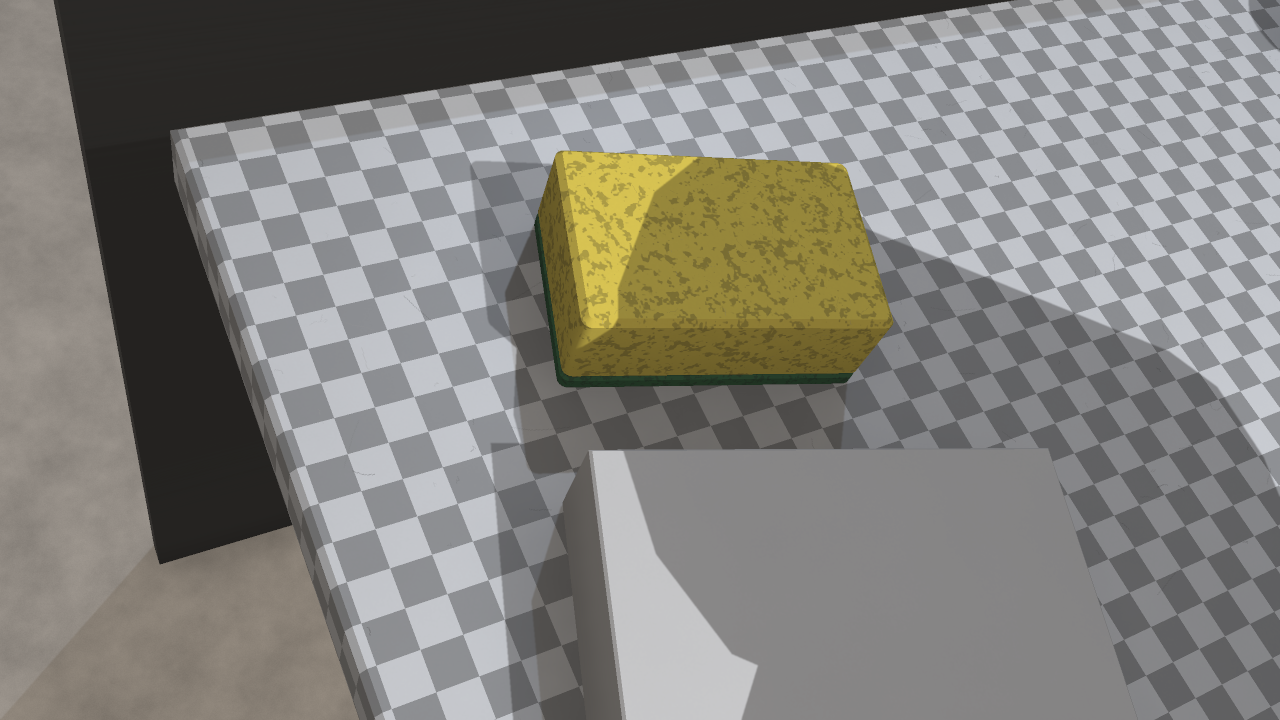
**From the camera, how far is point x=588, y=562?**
32.7 centimetres

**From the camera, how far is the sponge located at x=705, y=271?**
36.8 centimetres

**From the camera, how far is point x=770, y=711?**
30.4 centimetres

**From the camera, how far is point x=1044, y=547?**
35.1 centimetres

